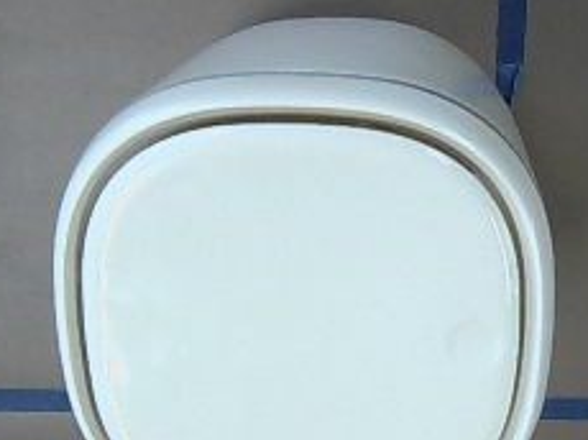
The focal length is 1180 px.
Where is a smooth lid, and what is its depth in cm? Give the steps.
Pixel: (300, 285)
Edge pixels: (83, 324), (520, 324)
Apparent size = 520 - 83 = 437 px
True size ≈ 11.3 cm
Depth = focal length * true size / apparent size = 1180 * 11.3 / 437 = 30.5 cm
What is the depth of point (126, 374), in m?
0.310
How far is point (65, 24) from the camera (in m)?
0.412
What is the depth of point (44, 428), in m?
0.473
